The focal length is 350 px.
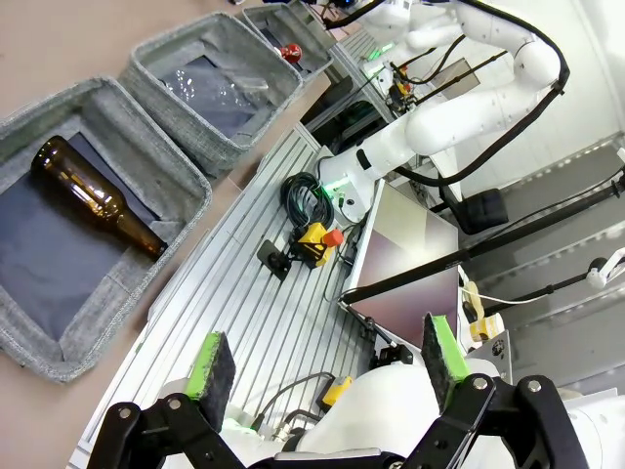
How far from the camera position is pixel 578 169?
8.705 ft

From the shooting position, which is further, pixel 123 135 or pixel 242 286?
pixel 242 286

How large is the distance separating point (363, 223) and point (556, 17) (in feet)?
8.911

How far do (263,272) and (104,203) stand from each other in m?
0.410

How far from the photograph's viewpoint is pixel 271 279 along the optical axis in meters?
0.730

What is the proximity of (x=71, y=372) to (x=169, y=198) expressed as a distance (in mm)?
257

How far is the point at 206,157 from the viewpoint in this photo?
44.5cm

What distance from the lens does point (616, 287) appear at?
5.726 ft

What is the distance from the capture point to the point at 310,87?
90.1 centimetres

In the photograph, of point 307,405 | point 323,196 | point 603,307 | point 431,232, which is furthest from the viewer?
point 603,307

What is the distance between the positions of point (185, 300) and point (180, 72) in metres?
0.389

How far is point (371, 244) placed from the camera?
95.3cm

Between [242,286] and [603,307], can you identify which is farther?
[603,307]

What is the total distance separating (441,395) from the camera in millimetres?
110

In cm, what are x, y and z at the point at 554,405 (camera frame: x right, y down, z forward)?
(6.9, 4.7, 7.7)

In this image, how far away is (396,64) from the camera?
5.913 feet

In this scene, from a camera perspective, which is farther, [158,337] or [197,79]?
[197,79]

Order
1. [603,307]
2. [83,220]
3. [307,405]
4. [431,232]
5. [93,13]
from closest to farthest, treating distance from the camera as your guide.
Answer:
[83,220] < [93,13] < [307,405] < [431,232] < [603,307]

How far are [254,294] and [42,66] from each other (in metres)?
0.548

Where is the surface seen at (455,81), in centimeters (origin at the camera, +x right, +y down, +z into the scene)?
(98.6, -109.3, 213.7)

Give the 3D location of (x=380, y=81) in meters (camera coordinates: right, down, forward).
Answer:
(0.353, -0.827, 1.699)

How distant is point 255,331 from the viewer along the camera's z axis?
0.644m

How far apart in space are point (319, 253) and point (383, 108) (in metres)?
1.203
